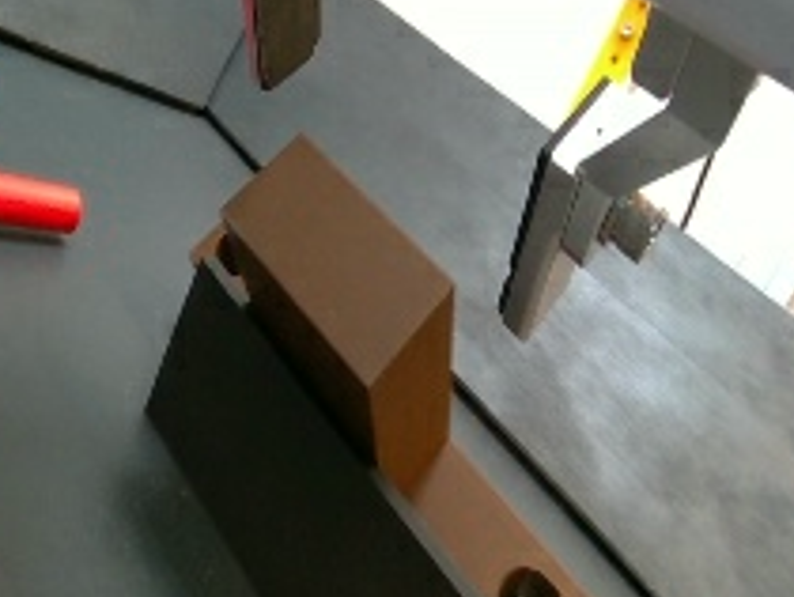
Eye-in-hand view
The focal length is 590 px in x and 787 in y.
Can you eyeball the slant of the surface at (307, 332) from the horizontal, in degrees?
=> Approximately 43°.
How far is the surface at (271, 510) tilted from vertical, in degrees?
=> Approximately 0°.
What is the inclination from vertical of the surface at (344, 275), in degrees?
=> Approximately 39°.
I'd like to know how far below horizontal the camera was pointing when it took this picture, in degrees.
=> Approximately 15°.
